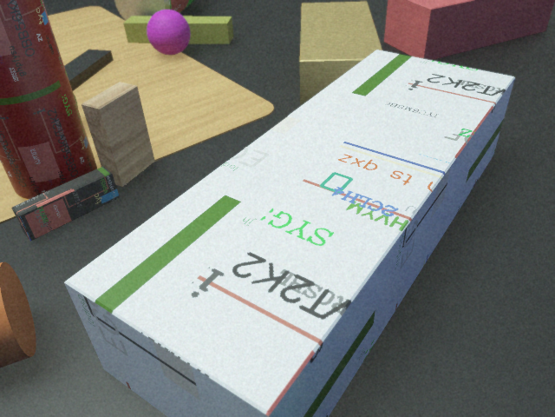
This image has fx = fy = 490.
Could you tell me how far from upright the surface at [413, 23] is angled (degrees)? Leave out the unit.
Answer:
0
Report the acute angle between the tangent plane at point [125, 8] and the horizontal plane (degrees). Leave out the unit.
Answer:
89
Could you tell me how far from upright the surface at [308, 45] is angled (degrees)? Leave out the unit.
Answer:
90
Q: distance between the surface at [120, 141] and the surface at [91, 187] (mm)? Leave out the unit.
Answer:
35
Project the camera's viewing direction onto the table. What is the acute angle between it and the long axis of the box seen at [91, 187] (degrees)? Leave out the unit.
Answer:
49
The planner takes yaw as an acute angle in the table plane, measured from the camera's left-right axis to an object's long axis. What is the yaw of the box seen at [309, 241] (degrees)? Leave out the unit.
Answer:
55
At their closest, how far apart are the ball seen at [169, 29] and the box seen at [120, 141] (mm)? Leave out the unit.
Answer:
175
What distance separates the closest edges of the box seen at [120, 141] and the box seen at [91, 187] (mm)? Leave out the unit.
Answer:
5
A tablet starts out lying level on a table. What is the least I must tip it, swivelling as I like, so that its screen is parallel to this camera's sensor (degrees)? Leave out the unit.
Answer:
51
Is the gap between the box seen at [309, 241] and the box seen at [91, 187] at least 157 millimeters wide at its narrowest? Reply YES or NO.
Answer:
NO
